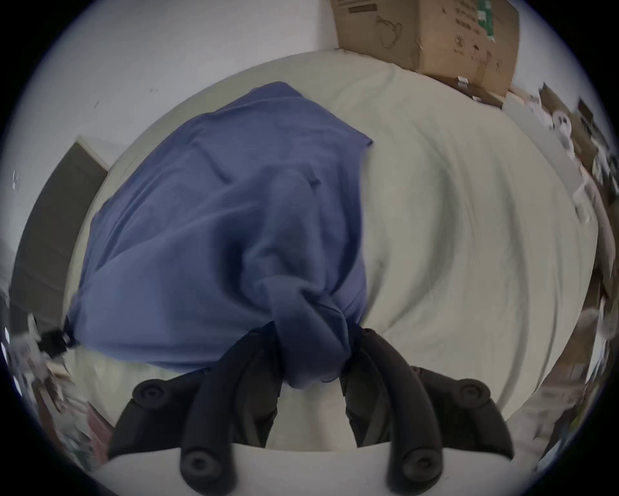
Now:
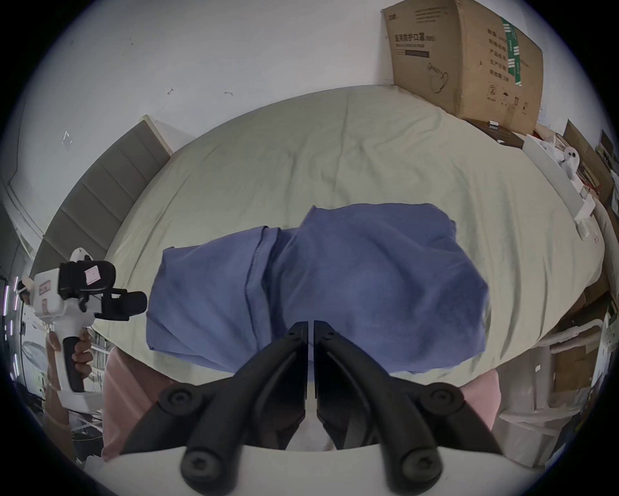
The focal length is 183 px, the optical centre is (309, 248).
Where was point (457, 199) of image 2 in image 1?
[435, 190]
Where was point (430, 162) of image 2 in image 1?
[383, 128]
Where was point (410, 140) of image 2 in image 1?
[352, 100]
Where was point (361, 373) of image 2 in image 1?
on the gripper
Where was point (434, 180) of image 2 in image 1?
[392, 157]
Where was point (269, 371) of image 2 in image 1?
on the gripper
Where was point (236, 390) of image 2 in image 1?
on the gripper
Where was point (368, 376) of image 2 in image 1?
on the gripper
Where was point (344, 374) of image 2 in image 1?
on the gripper
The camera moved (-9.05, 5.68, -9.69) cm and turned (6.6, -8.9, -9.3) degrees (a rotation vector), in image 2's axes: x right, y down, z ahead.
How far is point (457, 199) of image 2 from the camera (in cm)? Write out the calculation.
Match in image 1: (435, 190)
Lens distortion: too large to triangulate
Estimated depth ≈ 20.8 cm
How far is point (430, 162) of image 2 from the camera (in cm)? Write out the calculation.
Match in image 1: (383, 128)
Lens distortion: too large to triangulate
Estimated depth ≈ 26.0 cm
